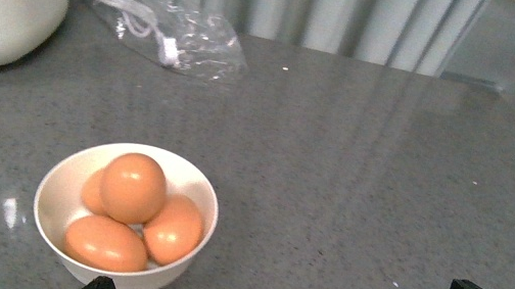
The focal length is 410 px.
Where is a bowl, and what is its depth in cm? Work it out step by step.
Position in the image: (58, 204)
Edge pixels: (69, 156), (184, 271)
Size in pixels = sqrt((184 - 69)**2 + (271 - 156)**2) = 163 px
Actual size ~ 11.7 cm
Distance from the camera = focal length * actual size / size in pixels = 410 * 11.7 / 163 = 29.4 cm
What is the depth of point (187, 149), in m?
0.40
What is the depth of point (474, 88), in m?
0.66
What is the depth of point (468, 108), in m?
0.60
